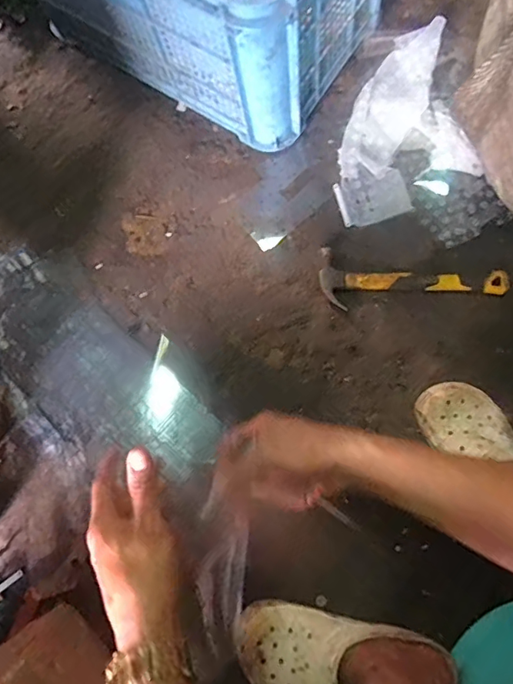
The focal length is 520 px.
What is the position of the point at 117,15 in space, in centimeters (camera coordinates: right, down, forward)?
(-19.5, -46.4, 70.8)

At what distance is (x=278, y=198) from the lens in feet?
2.691

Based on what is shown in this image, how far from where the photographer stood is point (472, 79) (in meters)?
0.561

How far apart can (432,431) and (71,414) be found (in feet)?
1.675

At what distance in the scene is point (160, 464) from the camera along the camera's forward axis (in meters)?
0.756

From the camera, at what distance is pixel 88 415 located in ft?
2.530

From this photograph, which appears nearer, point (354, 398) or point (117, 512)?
point (117, 512)

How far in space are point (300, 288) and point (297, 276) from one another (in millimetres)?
20

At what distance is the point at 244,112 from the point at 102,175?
267mm

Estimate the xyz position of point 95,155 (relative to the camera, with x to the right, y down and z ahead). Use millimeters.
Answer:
(-265, -315, 856)

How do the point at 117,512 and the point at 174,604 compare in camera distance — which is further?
the point at 117,512

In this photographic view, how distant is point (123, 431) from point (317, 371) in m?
0.294

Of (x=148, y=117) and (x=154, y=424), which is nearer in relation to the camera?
(x=154, y=424)

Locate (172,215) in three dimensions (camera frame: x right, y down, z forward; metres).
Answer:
(-0.134, -0.210, 0.835)

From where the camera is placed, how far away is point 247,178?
2.718 ft

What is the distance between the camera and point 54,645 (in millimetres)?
594

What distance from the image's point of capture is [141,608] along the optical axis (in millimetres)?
371

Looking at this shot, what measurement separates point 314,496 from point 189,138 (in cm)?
62.2

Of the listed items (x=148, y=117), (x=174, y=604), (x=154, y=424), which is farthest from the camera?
(x=148, y=117)

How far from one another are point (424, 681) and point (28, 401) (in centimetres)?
62.3

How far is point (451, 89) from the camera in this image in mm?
807

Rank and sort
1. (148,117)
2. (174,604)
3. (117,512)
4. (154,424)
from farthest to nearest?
(148,117), (154,424), (117,512), (174,604)

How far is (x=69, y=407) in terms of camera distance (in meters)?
0.777
